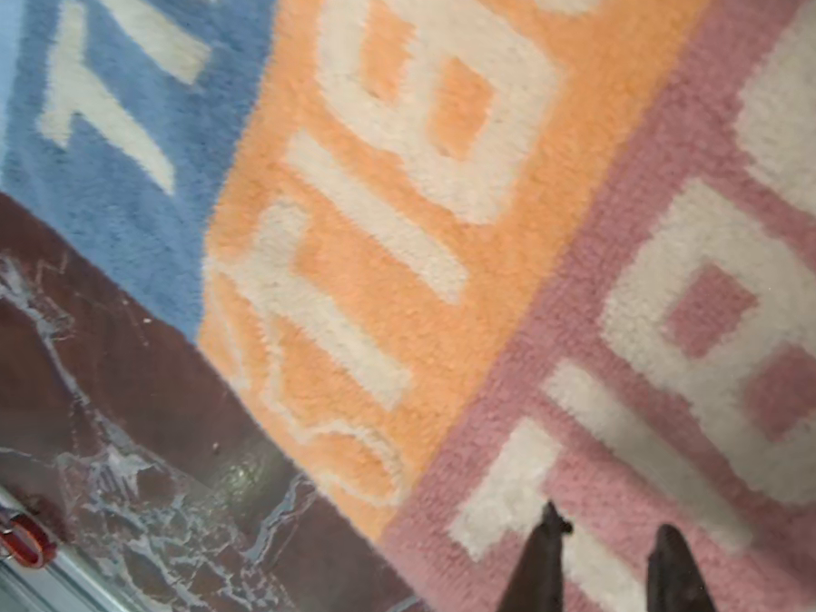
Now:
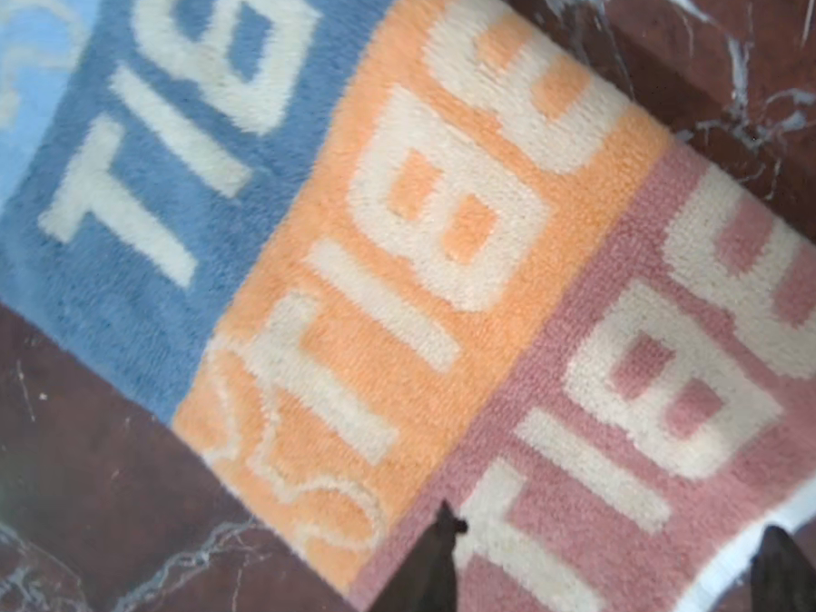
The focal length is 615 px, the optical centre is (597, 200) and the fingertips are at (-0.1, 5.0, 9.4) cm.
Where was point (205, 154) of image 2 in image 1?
[153, 31]
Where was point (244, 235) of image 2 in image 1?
[213, 132]
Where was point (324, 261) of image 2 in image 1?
[304, 161]
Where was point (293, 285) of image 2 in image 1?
[277, 192]
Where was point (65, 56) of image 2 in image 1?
out of view
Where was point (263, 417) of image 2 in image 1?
[265, 349]
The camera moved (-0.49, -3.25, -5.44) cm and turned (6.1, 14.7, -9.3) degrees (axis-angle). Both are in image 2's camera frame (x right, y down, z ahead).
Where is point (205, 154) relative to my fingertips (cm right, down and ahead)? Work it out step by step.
In image 1: (153, 31)
Lens distortion: small
Without the rotation = (153, 31) rotated by (-6.1, -14.7, 9.3) degrees = (-85, -33)
Shift in x = -85 - 205 = -290 px
Pixels from centre = -85 - 597 = -682 px
Depth = (focal length * move right - pixels from centre * move ahead) / shift = (615 * (-0.49) - (-682) * (-5.44)) / (-290) = (-301.35 - 3710.08) / (-290) = -4011.43 / (-290) = 13.8 cm
Right of the camera = (x - centre x) * depth / focal length = (205 - 597) * 13.8 / 615 = -8.8 cm
Down from the camera = (y - centre y) * depth / focal length = (154 - 200) * 13.8 / 615 = -1.0 cm
From the fingertips = (right, down, depth) - fingertips = (-8.8, -1.0, 13.8) - (-0.1, 5.0, 9.4) = (-8.7, -6.0, 4.4) cm
Between the fingers? no
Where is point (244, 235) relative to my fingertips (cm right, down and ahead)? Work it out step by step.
In image 1: (213, 132)
Lens distortion: small
Without the rotation = (213, 132) rotated by (-6.1, -14.7, 9.3) degrees = (-31, 101)
Shift in x = -31 - 244 = -275 px
Pixels from centre = -31 - 597 = -628 px
Depth = (focal length * move right - pixels from centre * move ahead) / shift = (615 * (-0.49) - (-628) * (-5.44)) / (-275) = (-301.35 - 3416.32) / (-275) = -3717.67 / (-275) = 13.5 cm
Right of the camera = (x - centre x) * depth / focal length = (244 - 597) * 13.5 / 615 = -7.7 cm
Down from the camera = (y - centre y) * depth / focal length = (235 - 200) * 13.5 / 615 = 0.8 cm
From the fingertips = (right, down, depth) - fingertips = (-7.7, 0.8, 13.5) - (-0.1, 5.0, 9.4) = (-7.6, -4.2, 4.1) cm
Between the fingers? no
